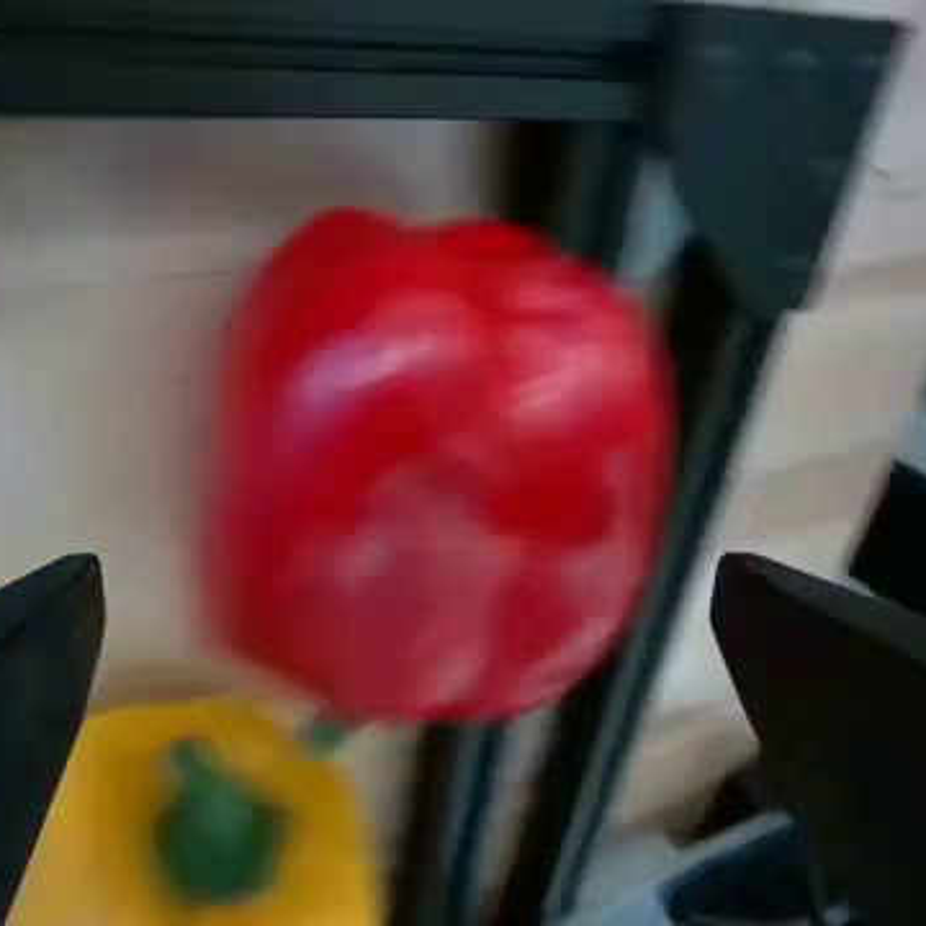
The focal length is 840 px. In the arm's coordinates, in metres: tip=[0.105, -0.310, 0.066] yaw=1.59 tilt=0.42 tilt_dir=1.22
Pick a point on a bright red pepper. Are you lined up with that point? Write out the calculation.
Bright red pepper: pixel (433, 464)
Going straight down, the gripper lands at: (382, 539)
Error right in the picture ≈ 0.008 m
Error up in the picture ≈ 0.010 m
Picture right, in the arm's axes = (cos(yaw), sin(yaw)) = (cos(1.59), sin(1.59)) = (-0.019, 1.000)
Picture up, in the arm's axes = (-sin(yaw), cos(yaw)) = (-1.000, -0.019)
Move = error right × picture right + error up × picture up = 0.008 × (-0.019, 1.000) + 0.010 × (-1.000, -0.019) = (-0.010, 0.008) m
Target = tip + move = (0.105, -0.310) + (-0.010, 0.008) = (0.095, -0.302) m
Length of the move = √((-0.010)² + 0.008²) = 0.013 m
Lined up (within 0.02 m)? 0.013 < 0.02, so yes
